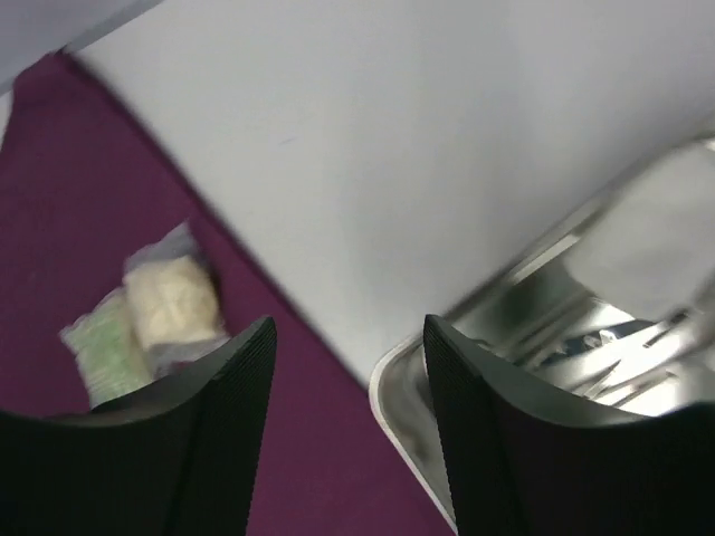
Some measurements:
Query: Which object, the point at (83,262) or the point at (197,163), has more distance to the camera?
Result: the point at (83,262)
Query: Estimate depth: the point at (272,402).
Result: 32.2 cm
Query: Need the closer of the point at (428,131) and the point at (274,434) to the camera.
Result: the point at (428,131)
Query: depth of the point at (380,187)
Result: 28.6 cm
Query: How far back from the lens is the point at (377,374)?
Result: 27.9 cm
